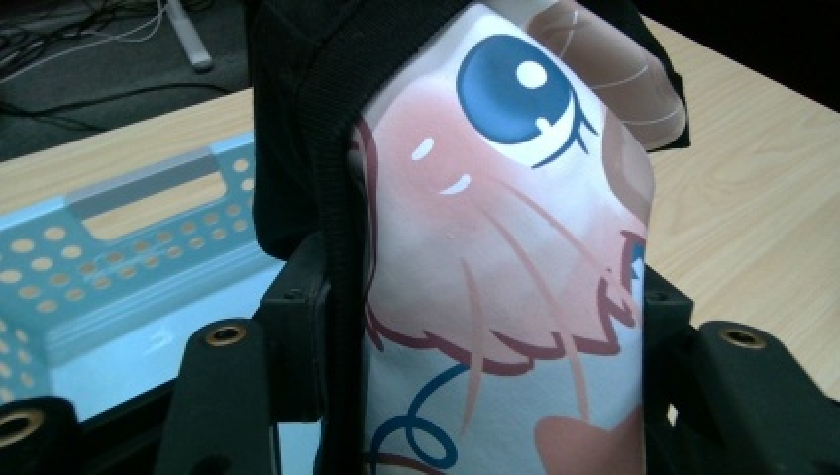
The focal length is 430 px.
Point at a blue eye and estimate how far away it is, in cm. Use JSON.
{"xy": [518, 97], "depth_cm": 6.2}
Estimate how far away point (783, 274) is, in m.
0.326
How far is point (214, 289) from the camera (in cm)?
29.6
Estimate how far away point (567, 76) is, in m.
0.067
